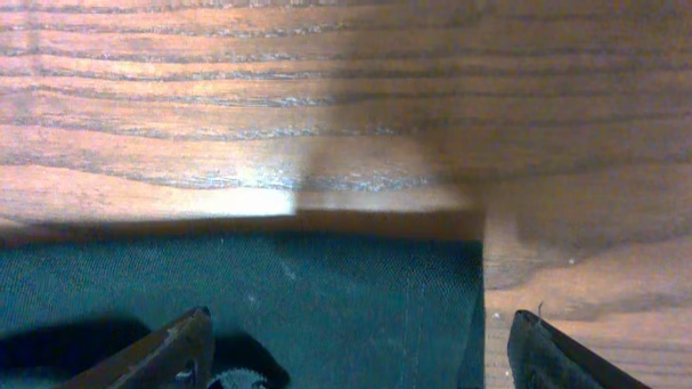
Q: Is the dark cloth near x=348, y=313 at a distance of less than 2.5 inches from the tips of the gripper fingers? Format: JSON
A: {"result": true}
